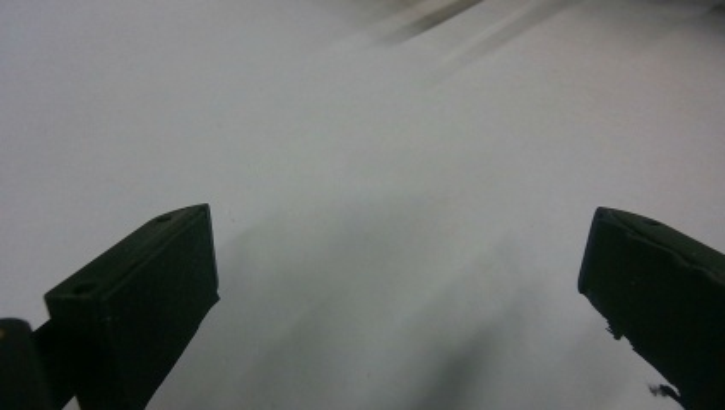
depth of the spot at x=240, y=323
The spot at x=240, y=323 sits about 12.4 cm away.
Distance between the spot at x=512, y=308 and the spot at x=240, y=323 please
Just about 9.4 cm.
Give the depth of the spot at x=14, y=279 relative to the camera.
Somewhere near 13.0 cm.
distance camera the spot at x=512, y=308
13.0 cm or so.
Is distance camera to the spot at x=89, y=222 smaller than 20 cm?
yes
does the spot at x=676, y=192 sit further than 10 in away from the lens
no
